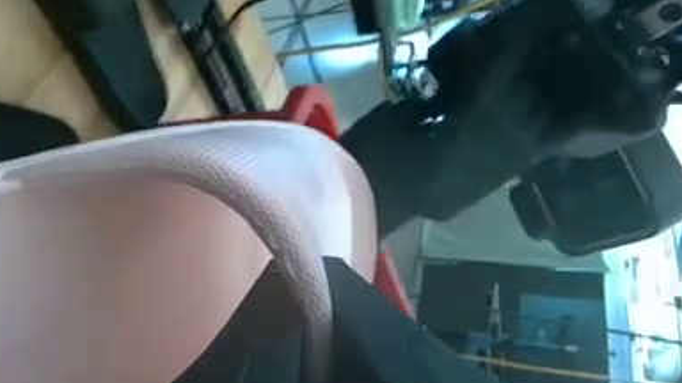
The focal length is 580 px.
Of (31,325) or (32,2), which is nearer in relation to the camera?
(31,325)

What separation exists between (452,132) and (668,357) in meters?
4.480

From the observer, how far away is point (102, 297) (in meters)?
0.143

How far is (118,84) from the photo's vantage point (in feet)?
1.610

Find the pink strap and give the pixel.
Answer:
(276, 211)

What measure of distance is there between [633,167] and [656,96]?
5.8 cm

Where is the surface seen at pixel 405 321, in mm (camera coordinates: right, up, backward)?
(8, -18, -80)

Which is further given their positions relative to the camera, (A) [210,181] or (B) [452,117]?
(B) [452,117]

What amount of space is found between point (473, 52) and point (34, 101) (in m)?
0.356

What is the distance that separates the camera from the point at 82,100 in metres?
0.486

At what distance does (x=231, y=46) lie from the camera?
0.701 metres

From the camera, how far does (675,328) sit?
4.191 m

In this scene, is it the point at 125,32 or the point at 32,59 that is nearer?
the point at 32,59

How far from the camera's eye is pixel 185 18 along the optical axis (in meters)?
0.598

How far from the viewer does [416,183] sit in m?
0.250

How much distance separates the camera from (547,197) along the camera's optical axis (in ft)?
0.928

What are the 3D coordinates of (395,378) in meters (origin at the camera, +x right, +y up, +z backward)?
(0.006, -0.020, -0.065)

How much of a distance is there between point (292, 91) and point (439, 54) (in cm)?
24.0
